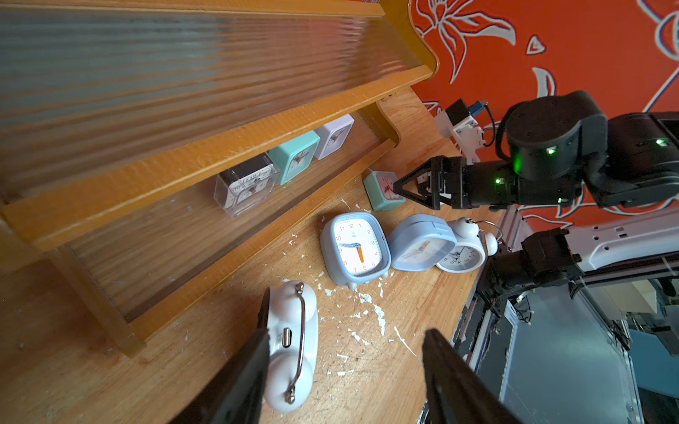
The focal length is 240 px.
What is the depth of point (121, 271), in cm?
21.7
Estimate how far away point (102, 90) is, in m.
0.13
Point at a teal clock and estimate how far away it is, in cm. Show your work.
Location: (378, 183)
Endpoints: (376, 171), (391, 209)
Size in pixels = sqrt((391 - 376)**2 + (209 - 171)**2) = 41 px
Real size ~ 6.8 cm
Depth = focal length * real size / size in pixels = 240 * 6.8 / 41 = 39.8 cm
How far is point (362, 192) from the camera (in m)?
0.42
